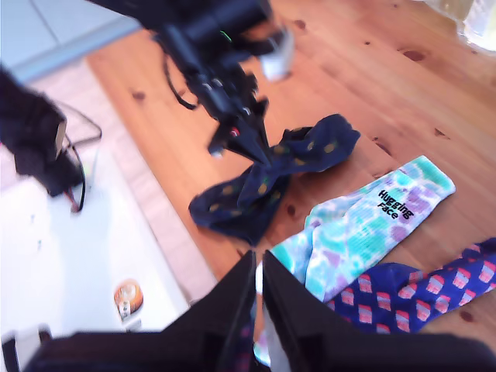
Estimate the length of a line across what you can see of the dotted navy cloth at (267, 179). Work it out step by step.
True size ≈ 25.5 cm
Endpoints: (215, 230), (337, 114)
Size in pixels = √((337 − 215)² + (230 − 114)²) = 168 px
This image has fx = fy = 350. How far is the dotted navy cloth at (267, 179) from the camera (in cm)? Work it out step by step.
Depth = focal length × true size ÷ size in pixels = 350 × 25.5 ÷ 168 = 53.1 cm
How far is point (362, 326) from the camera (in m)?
0.41
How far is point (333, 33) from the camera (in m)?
0.72
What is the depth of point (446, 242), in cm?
45.8
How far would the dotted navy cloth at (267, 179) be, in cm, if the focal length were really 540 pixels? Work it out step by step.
Depth = focal length × true size ÷ size in pixels = 540 × 25.5 ÷ 168 = 82.0 cm
